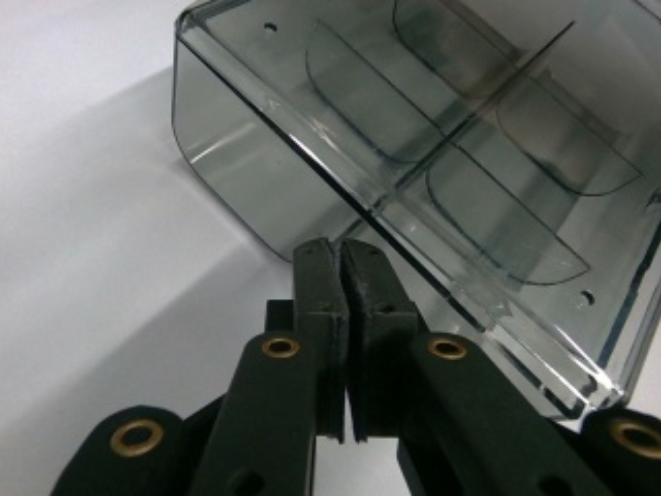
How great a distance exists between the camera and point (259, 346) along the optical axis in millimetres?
69

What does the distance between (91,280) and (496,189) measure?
0.484 ft

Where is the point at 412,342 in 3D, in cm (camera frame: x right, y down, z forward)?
(1.3, 1.5, 7.3)

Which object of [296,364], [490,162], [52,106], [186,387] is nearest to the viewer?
[296,364]

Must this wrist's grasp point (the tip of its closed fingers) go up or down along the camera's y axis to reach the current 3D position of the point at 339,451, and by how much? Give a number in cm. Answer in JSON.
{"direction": "down", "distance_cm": 4.7}

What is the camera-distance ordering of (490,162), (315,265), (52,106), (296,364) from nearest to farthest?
(296,364) < (315,265) < (52,106) < (490,162)

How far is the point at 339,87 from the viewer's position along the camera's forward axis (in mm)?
175

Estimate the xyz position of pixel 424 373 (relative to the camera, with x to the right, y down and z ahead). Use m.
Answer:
(0.013, 0.018, 0.065)

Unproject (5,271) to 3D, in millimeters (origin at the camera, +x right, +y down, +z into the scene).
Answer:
(-84, 6, 109)

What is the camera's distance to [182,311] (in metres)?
0.121

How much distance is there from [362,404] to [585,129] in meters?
0.199

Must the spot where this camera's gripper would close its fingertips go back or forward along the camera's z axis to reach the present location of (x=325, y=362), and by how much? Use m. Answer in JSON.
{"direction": "back", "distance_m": 0.039}

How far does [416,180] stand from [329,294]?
0.325 feet

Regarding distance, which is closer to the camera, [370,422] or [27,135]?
[370,422]

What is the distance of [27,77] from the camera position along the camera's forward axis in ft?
0.441

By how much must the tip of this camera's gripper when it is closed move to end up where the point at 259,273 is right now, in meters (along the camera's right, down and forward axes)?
(-0.022, 0.000, 0.019)

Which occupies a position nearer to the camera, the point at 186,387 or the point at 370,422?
the point at 370,422

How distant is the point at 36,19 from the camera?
0.144m

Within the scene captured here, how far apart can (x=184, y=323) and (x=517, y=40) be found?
208 millimetres

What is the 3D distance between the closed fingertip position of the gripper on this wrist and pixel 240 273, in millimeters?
32

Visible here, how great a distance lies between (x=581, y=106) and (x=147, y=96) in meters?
0.199

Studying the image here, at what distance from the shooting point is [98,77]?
0.143 meters

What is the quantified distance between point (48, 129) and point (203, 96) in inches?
2.37

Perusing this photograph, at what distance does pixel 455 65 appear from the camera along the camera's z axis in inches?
8.07

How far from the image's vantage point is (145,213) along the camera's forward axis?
0.129 m

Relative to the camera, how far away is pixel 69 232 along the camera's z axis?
0.390ft
